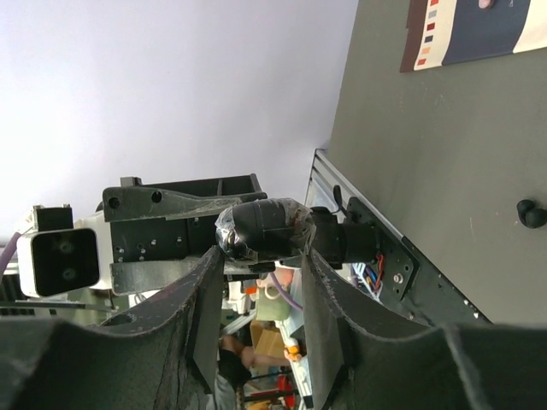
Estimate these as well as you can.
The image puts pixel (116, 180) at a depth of 699 millimeters.
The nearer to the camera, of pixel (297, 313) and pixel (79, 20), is pixel (79, 20).
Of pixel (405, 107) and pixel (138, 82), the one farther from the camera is pixel (138, 82).
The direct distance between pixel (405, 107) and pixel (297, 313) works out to 600 millimeters.
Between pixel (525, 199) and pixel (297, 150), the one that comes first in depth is pixel (525, 199).
